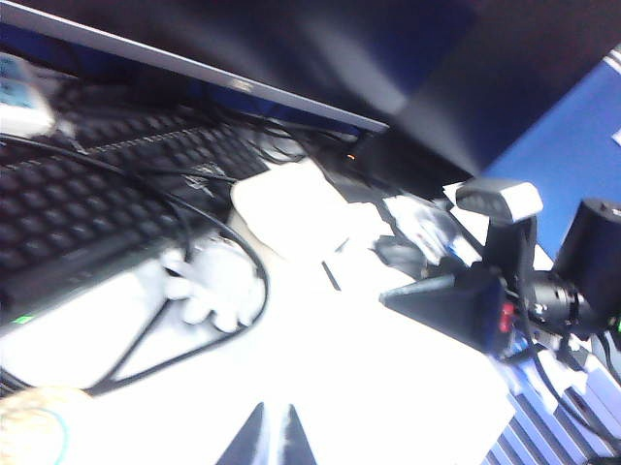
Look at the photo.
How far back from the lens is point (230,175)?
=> ~0.518 m
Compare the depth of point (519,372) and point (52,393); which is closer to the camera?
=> point (52,393)
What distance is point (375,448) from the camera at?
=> ~0.446 m
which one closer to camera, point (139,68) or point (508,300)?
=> point (508,300)
